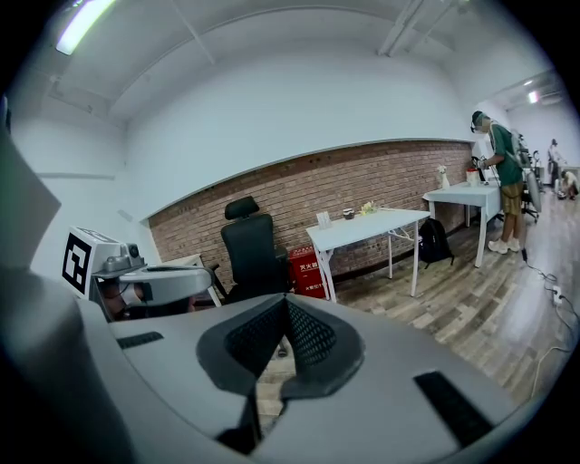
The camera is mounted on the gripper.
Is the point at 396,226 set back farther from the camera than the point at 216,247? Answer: no
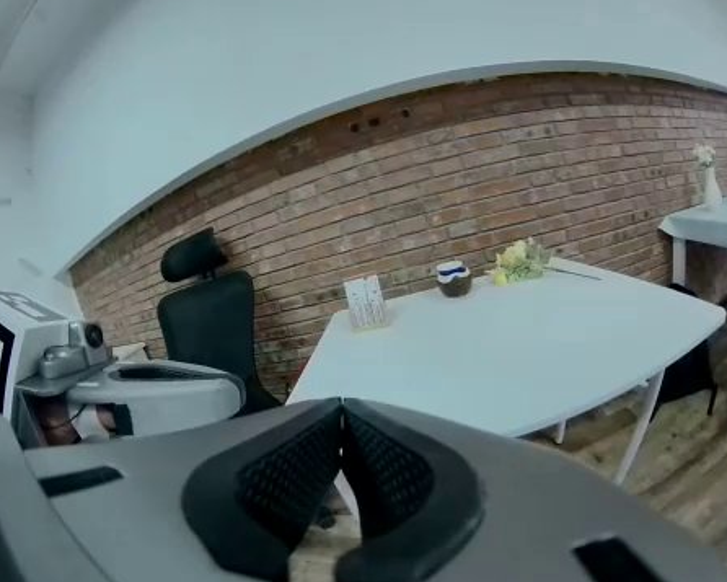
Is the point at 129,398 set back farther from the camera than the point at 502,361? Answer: no
